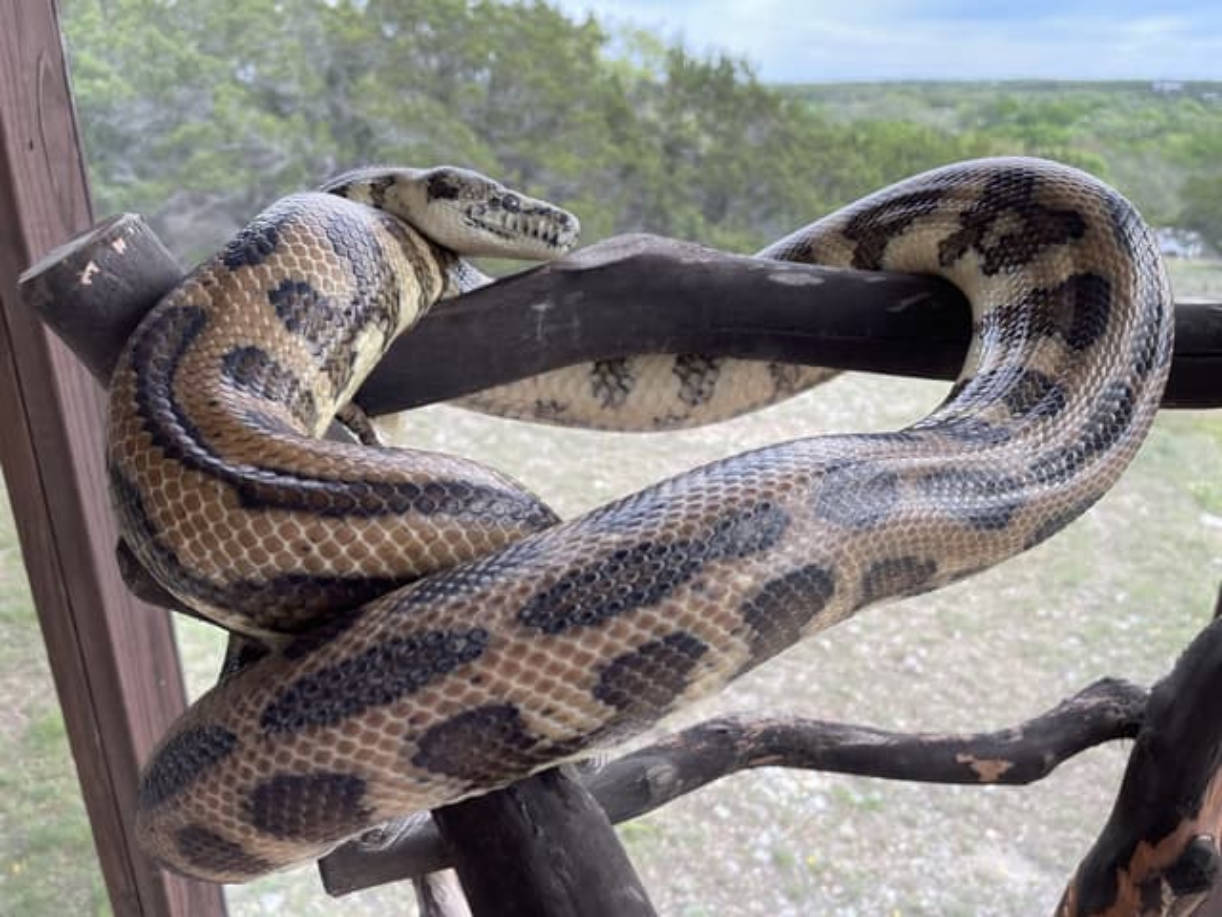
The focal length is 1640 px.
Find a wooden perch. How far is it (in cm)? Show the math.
Position in the image: (791, 749)
Edges: (321, 864), (1140, 703)
Size in pixels = √((1140 − 321)² + (864 − 703)²) = 835 px
Physical size ≈ 40.0 cm
Depth = focal length × physical size / size in pixels = 1640 × 40.0 / 835 = 78.6 cm
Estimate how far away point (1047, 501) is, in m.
0.64
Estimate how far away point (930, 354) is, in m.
0.75
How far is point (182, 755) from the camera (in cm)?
57.6
